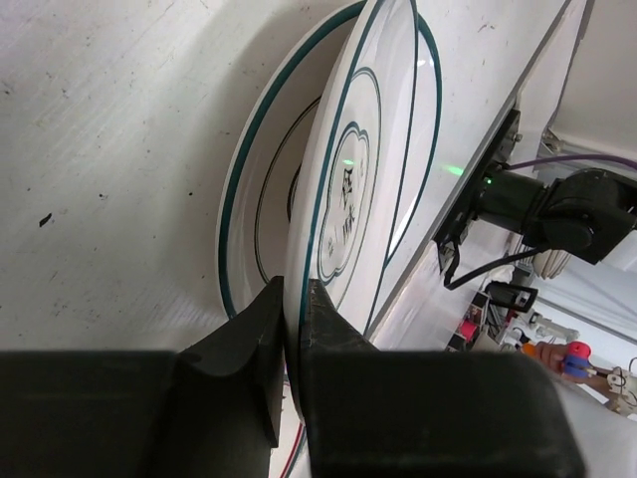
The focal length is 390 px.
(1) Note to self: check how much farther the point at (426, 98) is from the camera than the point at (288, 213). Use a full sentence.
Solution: Along the optical axis, the point at (426, 98) lies beyond the point at (288, 213) by 2.8 inches.
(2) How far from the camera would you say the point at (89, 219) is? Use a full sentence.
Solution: From the viewpoint of this photo, the point at (89, 219) is 4.6 inches away.
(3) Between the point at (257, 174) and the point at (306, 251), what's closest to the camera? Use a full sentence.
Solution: Measured from the camera, the closer of the point at (257, 174) and the point at (306, 251) is the point at (306, 251).
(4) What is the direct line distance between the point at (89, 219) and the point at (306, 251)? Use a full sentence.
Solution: The direct distance between the point at (89, 219) and the point at (306, 251) works out to 2.6 inches.
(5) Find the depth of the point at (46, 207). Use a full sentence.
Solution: The distance from the camera to the point at (46, 207) is 4.1 inches.
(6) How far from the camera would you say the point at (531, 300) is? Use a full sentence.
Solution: The point at (531, 300) appears at a camera distance of 80.1 inches.
